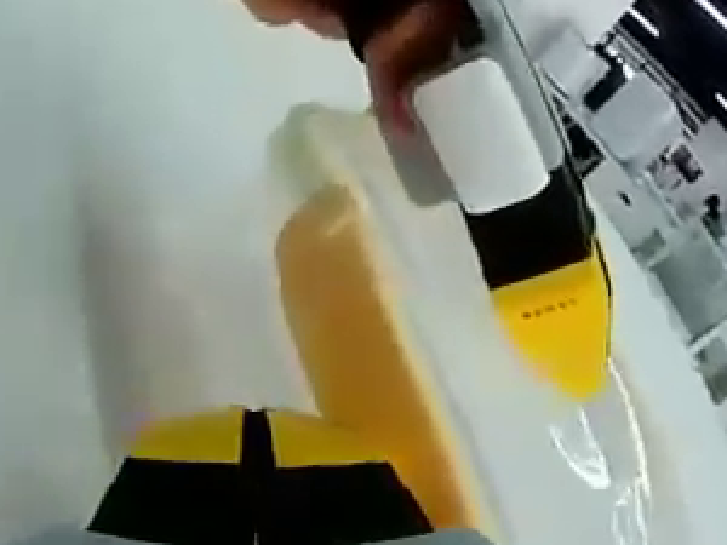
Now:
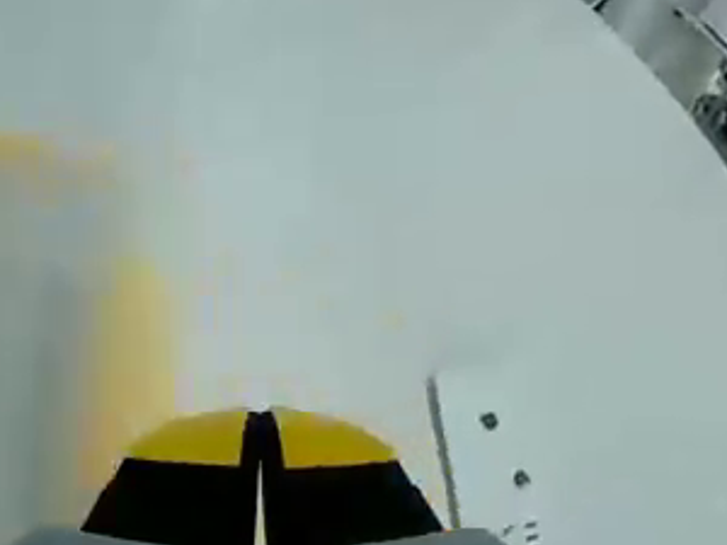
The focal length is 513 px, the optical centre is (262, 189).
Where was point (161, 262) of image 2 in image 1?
[410, 260]
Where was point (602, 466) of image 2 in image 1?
[612, 386]
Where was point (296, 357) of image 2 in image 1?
[495, 323]
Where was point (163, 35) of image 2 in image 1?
[284, 45]
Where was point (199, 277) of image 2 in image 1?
[433, 270]
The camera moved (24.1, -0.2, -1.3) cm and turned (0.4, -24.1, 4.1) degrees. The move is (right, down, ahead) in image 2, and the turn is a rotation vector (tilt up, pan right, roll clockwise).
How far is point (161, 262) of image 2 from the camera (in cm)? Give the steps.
Same point in image 1: (410, 260)
Lens distortion: small
With the camera's turn undone = (410, 260) rotated by (-0.4, 24.1, -4.1) degrees = (702, 260)
Disparity in x = 702 − 161 = 541 px
Pixels from centre = 702 − 262 = 440 px
Depth = (focal length × move right − pixels from centre × move ahead) / disparity = (513 × 24.1 − 440 × (-1.3)) / 541 = (12363.3 − (-572)) / 541 = 12935.3 / 541 = 23.9 cm
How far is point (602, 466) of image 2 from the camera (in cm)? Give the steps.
Same point in image 1: (612, 386)
Lens distortion: too large to triangulate
Depth by eye ≈ 19.6 cm
